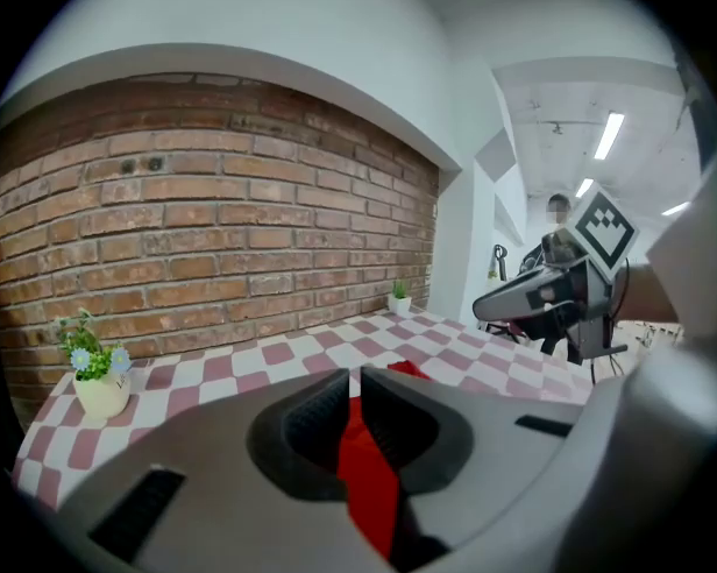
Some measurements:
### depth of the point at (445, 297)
It's 33.8 in away.

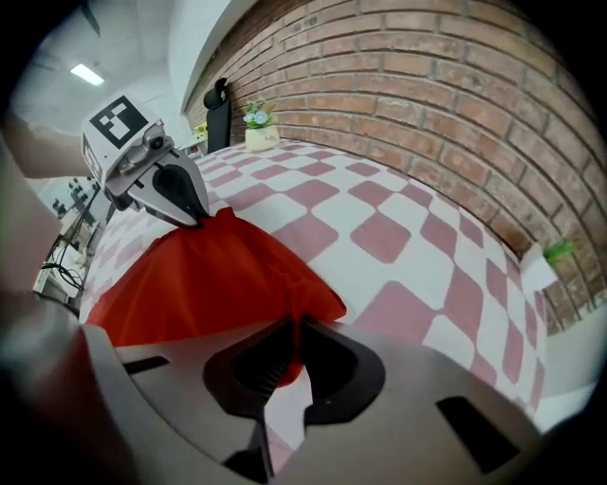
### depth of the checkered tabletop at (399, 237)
It's 6.8 in away.

